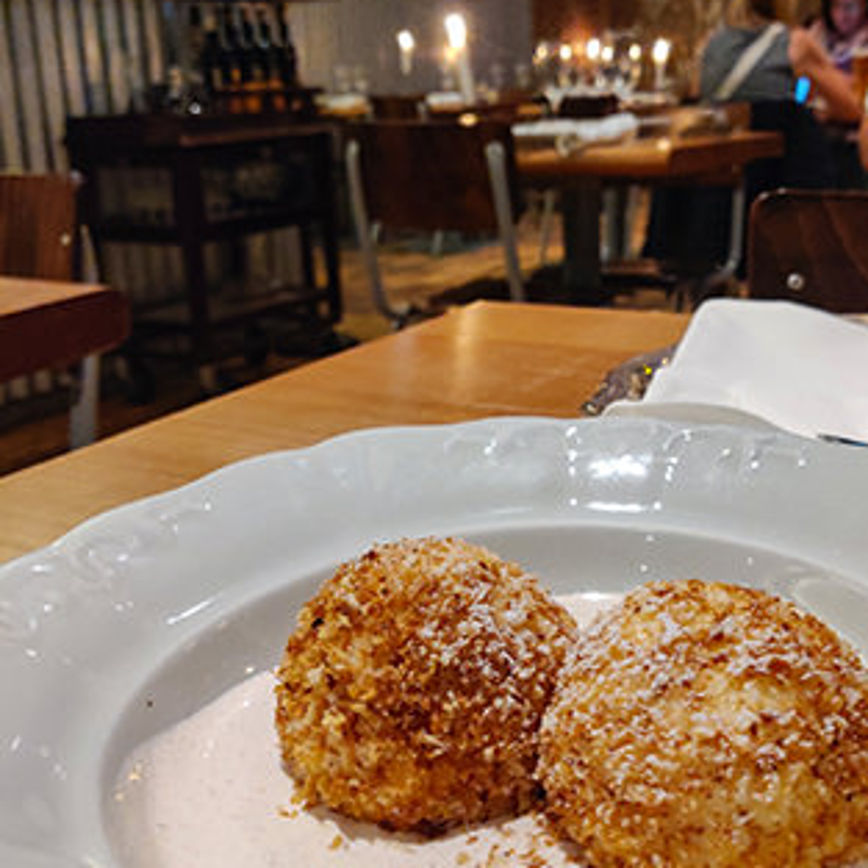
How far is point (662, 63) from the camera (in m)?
5.17
